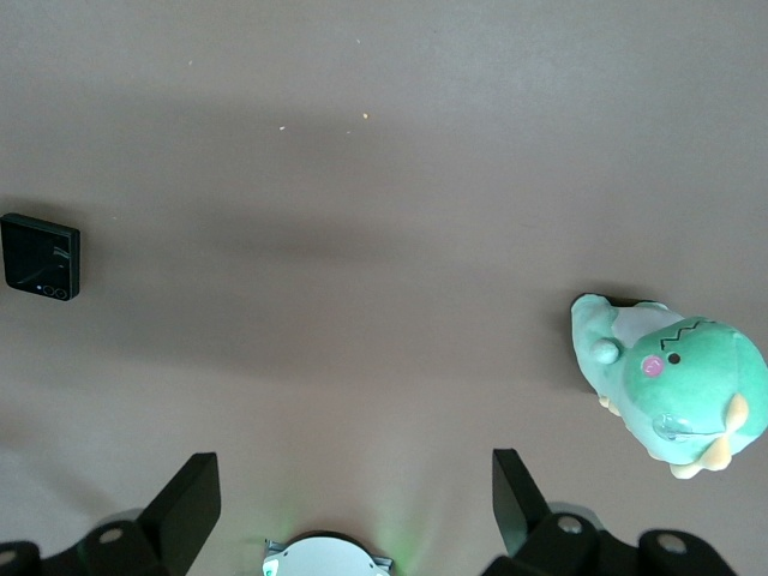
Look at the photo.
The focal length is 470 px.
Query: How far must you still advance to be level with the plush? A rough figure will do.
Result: 18 centimeters
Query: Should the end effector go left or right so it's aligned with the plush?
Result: right
